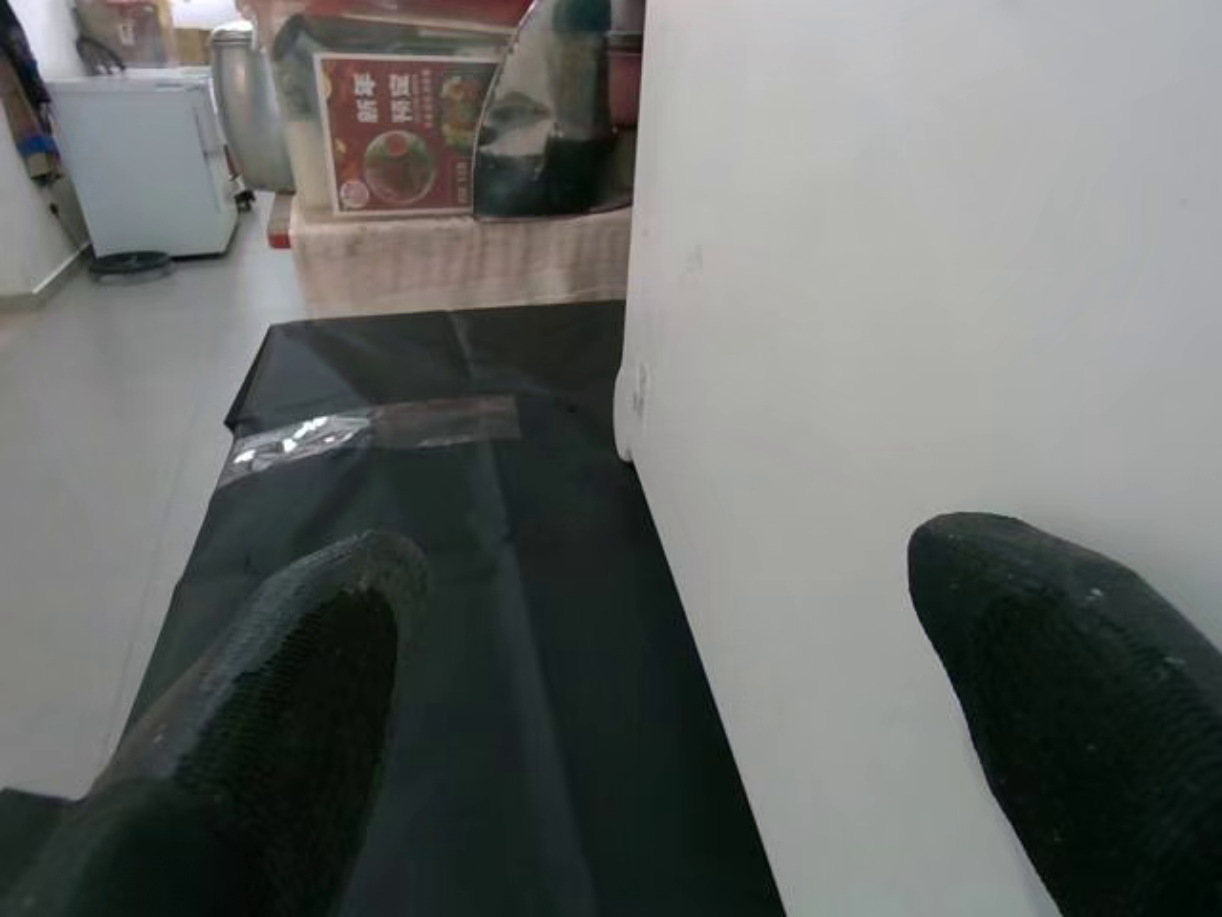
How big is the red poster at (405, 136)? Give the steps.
Actual size ≈ 19.1 cm
Endpoints: (404, 212), (407, 55)
Size in the image = sqrt((407 - 404)^2 + (212 - 55)^2) = 157 px
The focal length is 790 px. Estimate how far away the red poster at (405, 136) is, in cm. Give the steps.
Distance = focal length * actual size / size in the image = 790 * 19.1 / 157 = 96.1 cm
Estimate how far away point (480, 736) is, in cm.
30.4
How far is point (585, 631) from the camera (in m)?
0.355
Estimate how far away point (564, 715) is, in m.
0.313
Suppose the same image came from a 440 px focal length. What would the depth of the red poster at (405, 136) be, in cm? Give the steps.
Distance = focal length * actual size / size in the image = 440 * 19.1 / 157 = 53.5 cm
